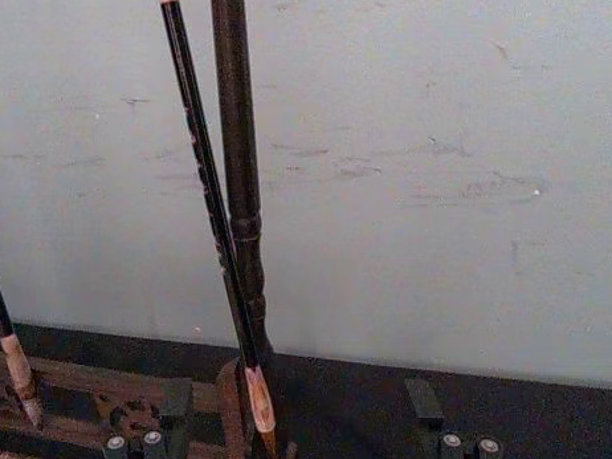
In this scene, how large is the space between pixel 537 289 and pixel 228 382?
24.5 centimetres

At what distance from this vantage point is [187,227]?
0.421m

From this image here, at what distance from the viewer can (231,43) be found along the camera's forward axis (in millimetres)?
183

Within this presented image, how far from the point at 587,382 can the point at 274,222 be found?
0.884ft

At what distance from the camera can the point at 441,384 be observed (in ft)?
1.343

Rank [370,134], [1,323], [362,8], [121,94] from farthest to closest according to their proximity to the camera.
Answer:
1. [121,94]
2. [370,134]
3. [362,8]
4. [1,323]

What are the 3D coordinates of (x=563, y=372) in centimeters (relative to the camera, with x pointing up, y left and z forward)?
(-10.9, -19.7, 41.0)

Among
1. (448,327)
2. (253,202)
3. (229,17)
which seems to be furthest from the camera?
(448,327)

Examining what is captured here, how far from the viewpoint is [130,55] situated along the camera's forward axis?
362mm

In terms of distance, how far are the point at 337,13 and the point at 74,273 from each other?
32.7 centimetres

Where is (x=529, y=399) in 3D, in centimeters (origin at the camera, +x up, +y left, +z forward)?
(-12.5, -16.4, 39.2)

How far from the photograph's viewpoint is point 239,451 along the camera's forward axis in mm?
262

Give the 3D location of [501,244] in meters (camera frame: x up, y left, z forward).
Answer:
(-0.011, -0.136, 0.373)

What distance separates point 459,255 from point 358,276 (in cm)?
7.6

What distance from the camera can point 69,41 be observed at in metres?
0.367

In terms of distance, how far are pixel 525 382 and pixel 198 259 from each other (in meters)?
0.275

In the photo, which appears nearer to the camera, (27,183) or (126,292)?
(27,183)

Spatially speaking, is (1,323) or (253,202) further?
(1,323)

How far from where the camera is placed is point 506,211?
361 mm

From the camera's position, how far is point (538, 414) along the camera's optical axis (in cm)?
37.9

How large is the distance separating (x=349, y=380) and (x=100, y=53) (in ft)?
1.020

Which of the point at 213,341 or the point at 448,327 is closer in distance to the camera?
the point at 448,327

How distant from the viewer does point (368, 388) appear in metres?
0.409
